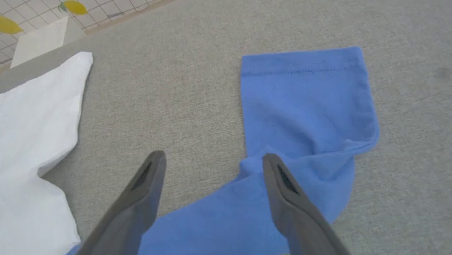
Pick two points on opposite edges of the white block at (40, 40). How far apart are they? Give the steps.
Real size ≈ 24.2 cm
Edges: (14, 52), (78, 25)
Size in the image = √((78 - 14)² + (52 - 25)²) = 69 px
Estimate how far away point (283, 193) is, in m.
0.09
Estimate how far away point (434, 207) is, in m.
0.15
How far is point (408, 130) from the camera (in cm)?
17.6
